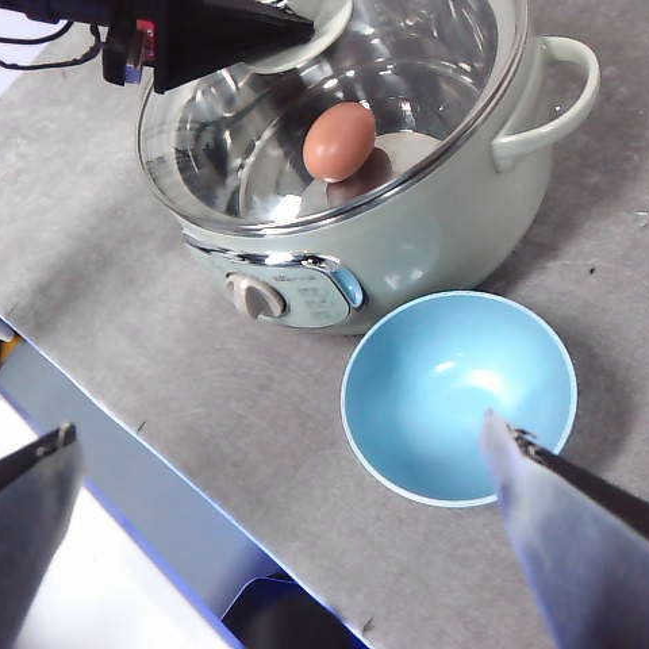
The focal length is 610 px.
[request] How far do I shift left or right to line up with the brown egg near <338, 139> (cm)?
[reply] right: 3.3 centimeters
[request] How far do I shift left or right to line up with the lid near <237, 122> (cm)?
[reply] left: 3.5 centimeters
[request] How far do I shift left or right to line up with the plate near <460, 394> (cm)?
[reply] right: 10.4 centimeters
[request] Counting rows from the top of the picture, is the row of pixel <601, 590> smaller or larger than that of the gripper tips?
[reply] larger
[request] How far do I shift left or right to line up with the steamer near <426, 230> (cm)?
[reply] right: 7.4 centimeters
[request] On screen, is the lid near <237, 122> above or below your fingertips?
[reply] above
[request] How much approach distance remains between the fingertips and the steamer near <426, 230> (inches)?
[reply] around 7.9 inches
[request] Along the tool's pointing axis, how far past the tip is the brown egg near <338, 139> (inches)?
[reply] around 11.5 inches
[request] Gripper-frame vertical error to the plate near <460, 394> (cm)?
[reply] down: 10.1 centimeters
